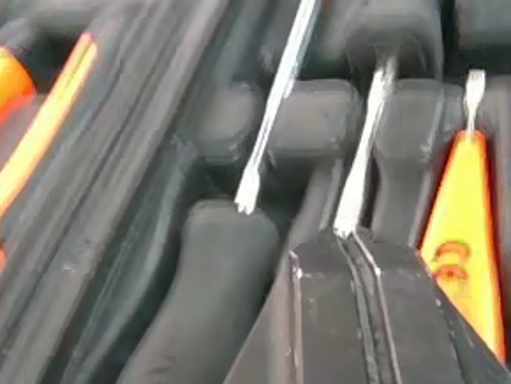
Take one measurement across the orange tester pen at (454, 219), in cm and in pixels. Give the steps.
Actual span ≈ 1.1 cm
Edge pixels: (429, 221), (494, 216)
Span in the image = √((494 − 429)² + (221 − 216)²) = 65 px
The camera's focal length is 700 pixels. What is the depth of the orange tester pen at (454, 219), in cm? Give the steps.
Depth = focal length × actual span / span in the image = 700 × 1.1 / 65 = 11.8 cm
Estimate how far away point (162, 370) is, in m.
0.107
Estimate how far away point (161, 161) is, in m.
0.141
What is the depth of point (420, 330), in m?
0.094
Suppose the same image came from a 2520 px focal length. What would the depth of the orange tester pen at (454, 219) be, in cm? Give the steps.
Depth = focal length × actual span / span in the image = 2520 × 1.1 / 65 = 42.6 cm
